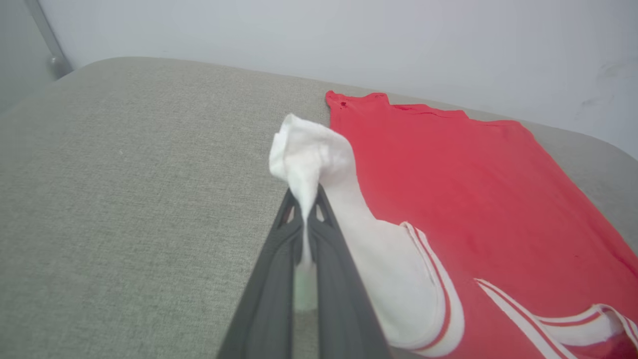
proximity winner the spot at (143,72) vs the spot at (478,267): spot at (478,267)
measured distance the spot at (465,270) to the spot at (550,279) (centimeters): 8.7
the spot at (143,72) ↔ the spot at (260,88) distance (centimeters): 18.5
